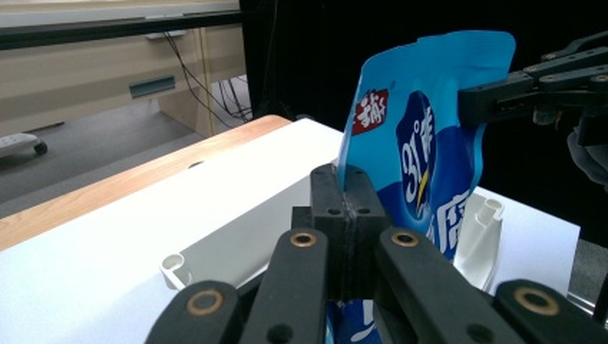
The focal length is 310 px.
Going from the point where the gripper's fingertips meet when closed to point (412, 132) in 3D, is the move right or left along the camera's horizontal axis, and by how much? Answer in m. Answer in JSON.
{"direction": "right", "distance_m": 0.043}

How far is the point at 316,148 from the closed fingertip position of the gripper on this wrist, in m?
0.46

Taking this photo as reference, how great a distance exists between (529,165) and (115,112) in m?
2.26

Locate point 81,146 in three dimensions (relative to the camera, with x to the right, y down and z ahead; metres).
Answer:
(-1.193, -0.136, 1.648)

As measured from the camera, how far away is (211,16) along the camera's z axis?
1.17 metres

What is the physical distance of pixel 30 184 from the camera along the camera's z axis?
1.38 meters

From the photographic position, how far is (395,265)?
0.209 feet

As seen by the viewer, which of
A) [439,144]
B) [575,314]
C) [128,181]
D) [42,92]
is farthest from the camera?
[42,92]

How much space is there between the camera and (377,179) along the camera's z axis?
0.14m

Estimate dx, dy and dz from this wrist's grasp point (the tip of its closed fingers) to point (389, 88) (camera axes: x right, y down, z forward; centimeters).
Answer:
(2.4, -3.6, 1.4)

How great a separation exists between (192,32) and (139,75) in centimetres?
31.7

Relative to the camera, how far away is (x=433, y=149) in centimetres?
17.3

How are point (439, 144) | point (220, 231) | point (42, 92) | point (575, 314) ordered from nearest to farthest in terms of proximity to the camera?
point (575, 314) < point (439, 144) < point (220, 231) < point (42, 92)

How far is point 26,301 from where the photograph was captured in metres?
0.30

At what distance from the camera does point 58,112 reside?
1.20 m

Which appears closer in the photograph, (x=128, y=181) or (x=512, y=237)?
(x=512, y=237)

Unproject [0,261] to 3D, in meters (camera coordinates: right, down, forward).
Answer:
(-0.329, 0.097, 0.336)

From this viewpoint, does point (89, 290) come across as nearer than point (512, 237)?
Yes

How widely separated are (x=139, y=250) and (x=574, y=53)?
436 millimetres

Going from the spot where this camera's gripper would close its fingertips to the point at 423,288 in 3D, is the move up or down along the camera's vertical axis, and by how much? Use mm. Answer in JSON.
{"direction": "down", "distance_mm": 19}

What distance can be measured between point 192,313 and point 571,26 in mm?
1209

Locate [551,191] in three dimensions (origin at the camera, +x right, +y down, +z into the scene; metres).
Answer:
(0.880, 0.068, 1.100)

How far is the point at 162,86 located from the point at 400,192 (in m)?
1.55

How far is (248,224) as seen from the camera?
31.2cm

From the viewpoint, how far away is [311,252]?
0.221ft

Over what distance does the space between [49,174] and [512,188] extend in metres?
2.00

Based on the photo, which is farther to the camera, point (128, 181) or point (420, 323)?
point (128, 181)
